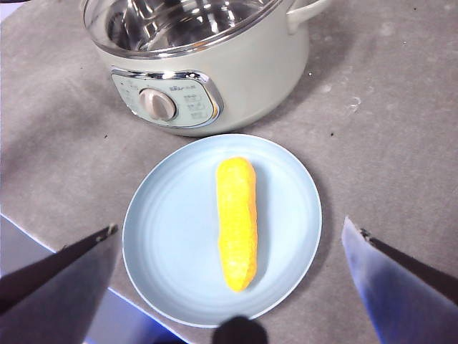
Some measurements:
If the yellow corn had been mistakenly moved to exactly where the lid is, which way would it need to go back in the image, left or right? right
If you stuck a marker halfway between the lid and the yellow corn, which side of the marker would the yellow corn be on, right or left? right
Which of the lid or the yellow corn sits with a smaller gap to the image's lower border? the yellow corn
